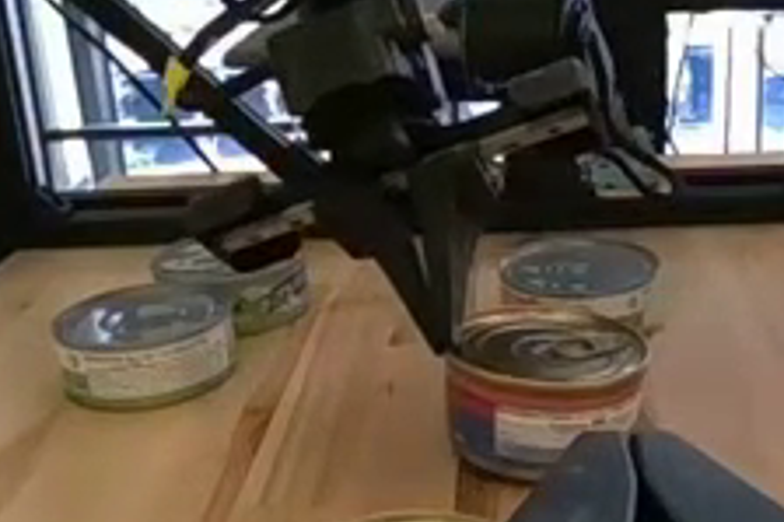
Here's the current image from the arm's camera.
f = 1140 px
<question>Is the tuna tin at pixel (547, 366) to the left or right of the silver-lidded tin at pixel (141, 338) in the image?</question>
<answer>right</answer>
<question>Is the silver-lidded tin at pixel (141, 338) too big across to fit between gripper fingers set to 4 centimetres? (Y/N)</question>
<answer>Y</answer>
